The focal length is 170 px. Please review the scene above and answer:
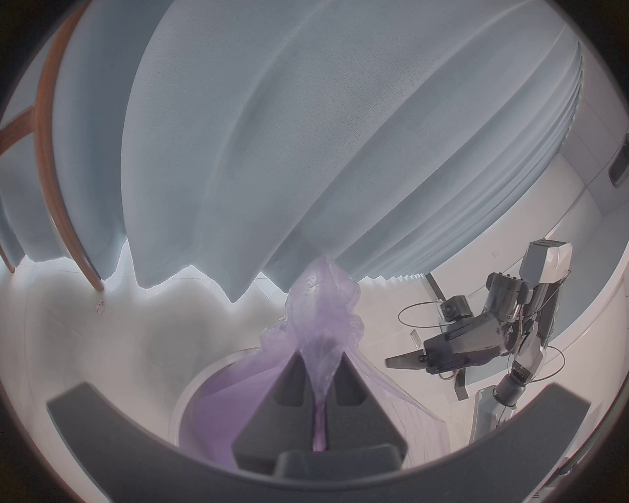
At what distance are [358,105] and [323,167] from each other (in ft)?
0.268

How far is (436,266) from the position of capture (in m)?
1.676

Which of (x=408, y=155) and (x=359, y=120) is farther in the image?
(x=408, y=155)

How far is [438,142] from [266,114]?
0.911ft

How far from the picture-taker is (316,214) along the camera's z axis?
355mm

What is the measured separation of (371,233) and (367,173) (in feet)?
0.781

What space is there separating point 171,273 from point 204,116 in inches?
13.92

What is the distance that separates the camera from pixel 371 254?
52.3cm

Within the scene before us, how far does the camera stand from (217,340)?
34.7 centimetres

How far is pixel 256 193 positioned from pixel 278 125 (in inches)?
3.91

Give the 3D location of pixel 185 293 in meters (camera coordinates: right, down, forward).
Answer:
(-0.327, 0.104, 0.358)

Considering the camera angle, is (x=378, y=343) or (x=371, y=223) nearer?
(x=371, y=223)

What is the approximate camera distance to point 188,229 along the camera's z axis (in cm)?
28.4

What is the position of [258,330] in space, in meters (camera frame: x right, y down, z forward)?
(-0.158, 0.220, 0.437)

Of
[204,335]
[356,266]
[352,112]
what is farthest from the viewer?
[356,266]

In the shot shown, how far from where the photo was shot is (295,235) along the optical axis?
1.292ft

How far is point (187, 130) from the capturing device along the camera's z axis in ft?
0.426

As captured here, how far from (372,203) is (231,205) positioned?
0.257 metres

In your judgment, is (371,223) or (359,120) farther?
(371,223)

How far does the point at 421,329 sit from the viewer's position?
1.032 m

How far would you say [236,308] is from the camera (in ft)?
1.411

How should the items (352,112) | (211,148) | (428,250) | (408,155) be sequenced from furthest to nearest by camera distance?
1. (428,250)
2. (408,155)
3. (211,148)
4. (352,112)

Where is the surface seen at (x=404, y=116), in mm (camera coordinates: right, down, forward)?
(150, -228, 216)
